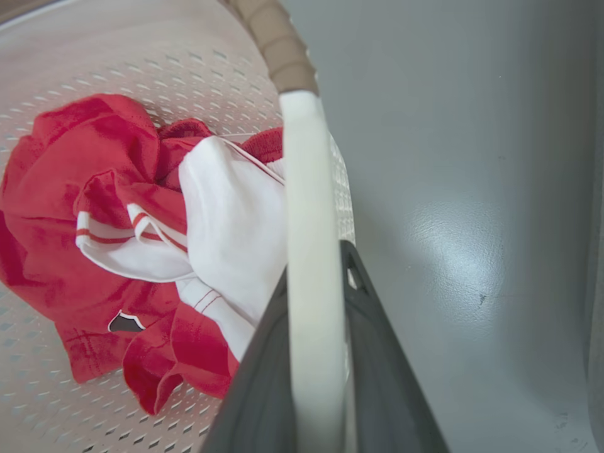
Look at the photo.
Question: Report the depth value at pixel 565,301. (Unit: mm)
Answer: 175 millimeters.

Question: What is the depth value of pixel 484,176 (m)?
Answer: 0.191 meters.

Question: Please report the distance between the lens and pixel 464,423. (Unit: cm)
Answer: 19.5 centimeters.

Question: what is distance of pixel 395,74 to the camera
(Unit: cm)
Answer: 21.0 centimeters.

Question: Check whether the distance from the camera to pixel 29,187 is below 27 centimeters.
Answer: Yes.

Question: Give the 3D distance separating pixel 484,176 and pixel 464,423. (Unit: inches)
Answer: 6.3 inches.

